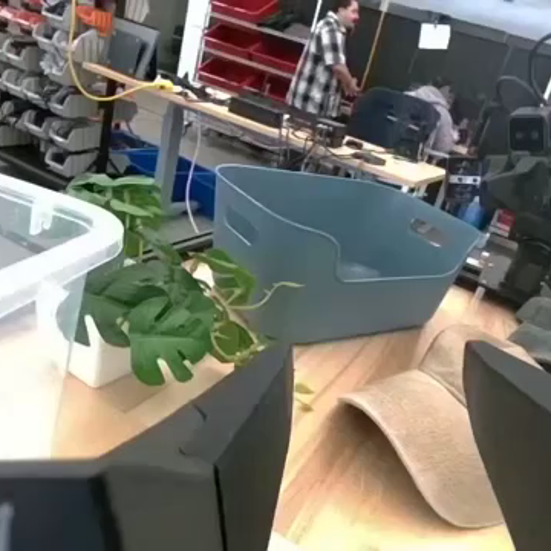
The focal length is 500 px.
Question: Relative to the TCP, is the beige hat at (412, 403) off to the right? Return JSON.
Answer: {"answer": true}

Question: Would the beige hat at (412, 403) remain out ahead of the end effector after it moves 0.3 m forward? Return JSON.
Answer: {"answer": false}

